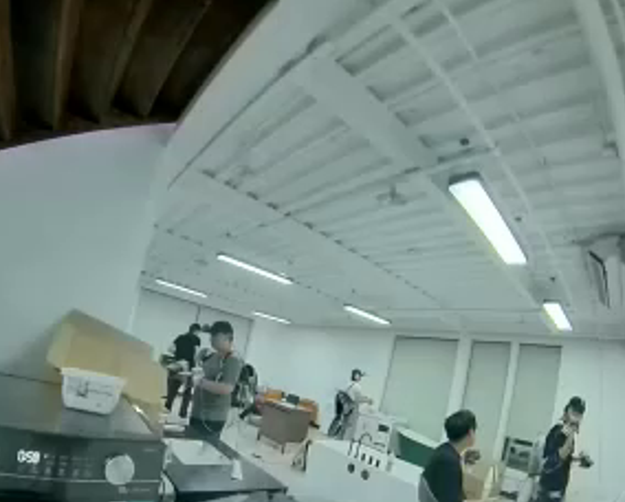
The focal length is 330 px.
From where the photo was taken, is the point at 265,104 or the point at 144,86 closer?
the point at 144,86

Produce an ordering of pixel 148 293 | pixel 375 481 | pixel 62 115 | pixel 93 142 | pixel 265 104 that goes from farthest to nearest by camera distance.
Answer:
pixel 148 293
pixel 375 481
pixel 265 104
pixel 93 142
pixel 62 115

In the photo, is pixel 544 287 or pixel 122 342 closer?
pixel 122 342

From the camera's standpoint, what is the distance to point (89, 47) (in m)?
1.261

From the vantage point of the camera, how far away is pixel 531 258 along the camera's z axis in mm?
3168

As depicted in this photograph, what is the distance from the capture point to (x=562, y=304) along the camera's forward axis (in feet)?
11.194

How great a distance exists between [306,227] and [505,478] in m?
4.482

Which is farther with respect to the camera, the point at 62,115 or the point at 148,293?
the point at 148,293

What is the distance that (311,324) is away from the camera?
610.4 centimetres

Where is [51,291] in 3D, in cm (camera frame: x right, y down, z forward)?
(-149.8, 16.3, 157.1)

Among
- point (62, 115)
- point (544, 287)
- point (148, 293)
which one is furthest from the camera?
point (148, 293)

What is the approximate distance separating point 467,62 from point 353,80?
58.2 cm

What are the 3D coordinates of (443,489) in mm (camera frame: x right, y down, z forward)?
(1008, 1635, 1927)

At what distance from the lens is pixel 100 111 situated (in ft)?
5.581

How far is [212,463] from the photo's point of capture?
1.289 m

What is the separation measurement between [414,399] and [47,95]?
5754mm

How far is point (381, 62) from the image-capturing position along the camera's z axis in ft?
5.565

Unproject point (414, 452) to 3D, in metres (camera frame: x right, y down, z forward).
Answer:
(1.727, 3.075, 4.553)

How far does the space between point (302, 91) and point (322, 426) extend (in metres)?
5.055

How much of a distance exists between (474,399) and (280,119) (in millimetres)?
5026

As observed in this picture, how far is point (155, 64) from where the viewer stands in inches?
62.04

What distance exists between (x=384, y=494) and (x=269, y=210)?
10.212 feet

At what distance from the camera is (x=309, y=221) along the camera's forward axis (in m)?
3.633
